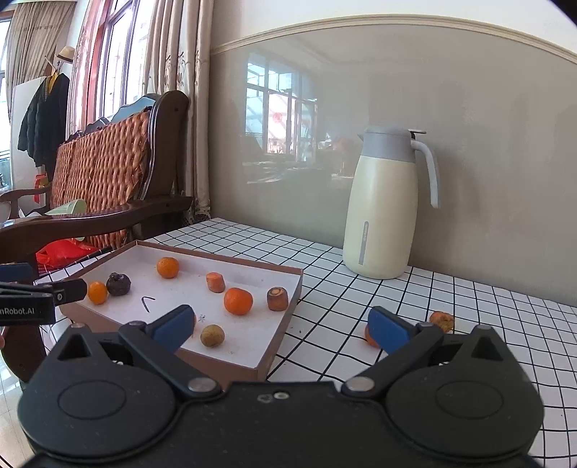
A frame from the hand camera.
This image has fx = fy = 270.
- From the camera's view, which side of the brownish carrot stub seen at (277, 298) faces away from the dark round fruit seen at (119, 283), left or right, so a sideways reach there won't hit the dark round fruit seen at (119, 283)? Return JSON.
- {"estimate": "right"}
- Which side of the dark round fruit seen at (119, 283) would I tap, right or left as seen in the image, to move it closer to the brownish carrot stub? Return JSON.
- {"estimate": "left"}
